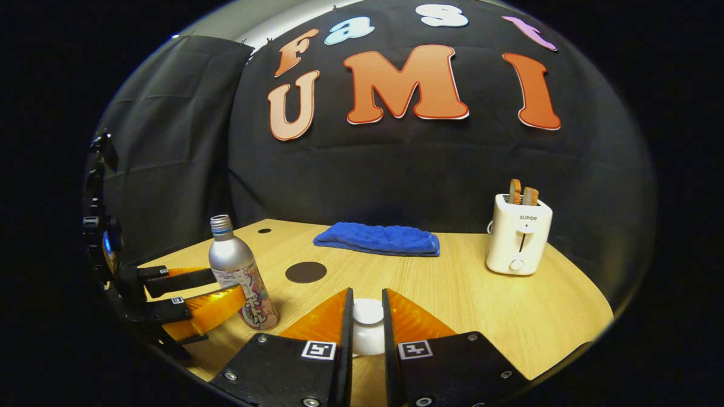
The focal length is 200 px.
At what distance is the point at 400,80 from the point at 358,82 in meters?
0.144

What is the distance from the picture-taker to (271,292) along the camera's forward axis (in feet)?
1.001

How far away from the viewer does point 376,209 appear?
64.0 cm

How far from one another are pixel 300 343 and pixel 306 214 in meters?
0.741

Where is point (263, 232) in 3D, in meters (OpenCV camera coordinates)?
(-0.383, 0.125, 0.672)

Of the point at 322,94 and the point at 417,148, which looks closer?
the point at 417,148

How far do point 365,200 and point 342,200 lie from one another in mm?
90

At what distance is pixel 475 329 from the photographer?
7.07 inches

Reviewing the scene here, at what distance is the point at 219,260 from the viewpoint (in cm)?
15.9

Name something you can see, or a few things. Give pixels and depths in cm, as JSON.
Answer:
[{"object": "dark round coaster", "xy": [306, 272], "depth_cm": 39.0}]

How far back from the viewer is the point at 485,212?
1.603 ft

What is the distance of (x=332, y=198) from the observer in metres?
0.701

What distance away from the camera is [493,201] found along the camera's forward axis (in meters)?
0.466

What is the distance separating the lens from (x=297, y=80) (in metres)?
0.628

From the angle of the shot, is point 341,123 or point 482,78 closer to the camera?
point 482,78

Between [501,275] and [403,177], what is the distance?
407 millimetres

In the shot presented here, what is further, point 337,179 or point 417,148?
point 337,179

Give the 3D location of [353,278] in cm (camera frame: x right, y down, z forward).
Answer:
(-1.8, 17.3, 36.4)
